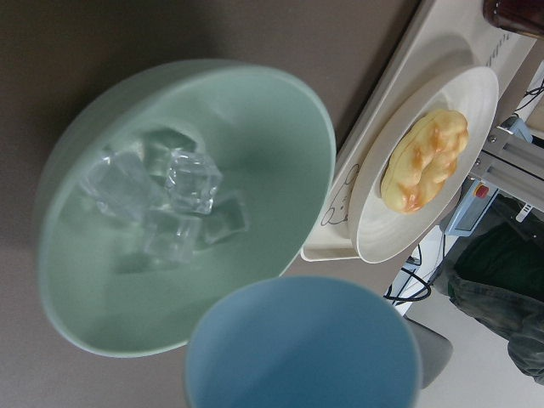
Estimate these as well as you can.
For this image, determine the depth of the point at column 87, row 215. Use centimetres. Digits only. 17.4
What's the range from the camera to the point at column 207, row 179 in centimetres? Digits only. 21.0
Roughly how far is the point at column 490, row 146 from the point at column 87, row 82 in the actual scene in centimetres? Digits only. 47.9
